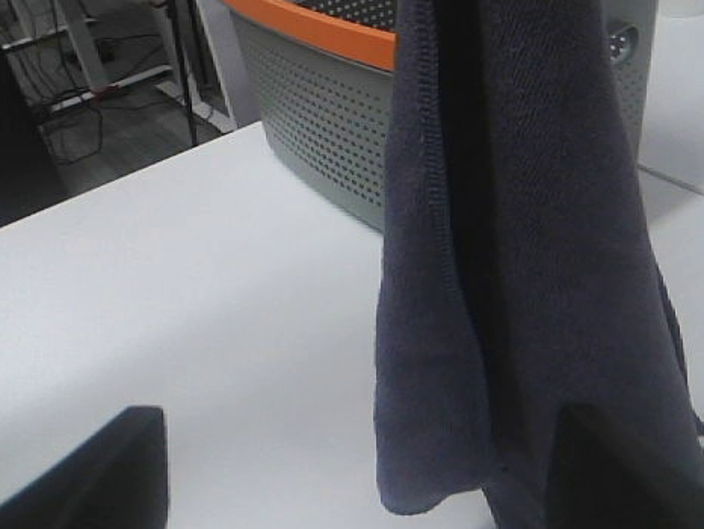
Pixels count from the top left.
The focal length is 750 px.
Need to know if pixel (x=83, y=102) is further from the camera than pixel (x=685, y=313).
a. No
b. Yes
b. Yes
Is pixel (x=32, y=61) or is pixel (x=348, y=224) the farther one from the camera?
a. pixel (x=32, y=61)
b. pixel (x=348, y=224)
a. pixel (x=32, y=61)
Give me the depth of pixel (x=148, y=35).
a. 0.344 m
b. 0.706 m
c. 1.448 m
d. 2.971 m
d. 2.971 m
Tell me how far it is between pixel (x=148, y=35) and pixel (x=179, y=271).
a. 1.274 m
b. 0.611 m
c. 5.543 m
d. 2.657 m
d. 2.657 m
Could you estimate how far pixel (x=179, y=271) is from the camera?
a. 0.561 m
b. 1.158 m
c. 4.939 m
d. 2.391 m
a. 0.561 m
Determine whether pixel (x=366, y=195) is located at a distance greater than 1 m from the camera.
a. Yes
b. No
b. No
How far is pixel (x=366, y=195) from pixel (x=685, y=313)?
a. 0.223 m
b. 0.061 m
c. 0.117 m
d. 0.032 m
a. 0.223 m
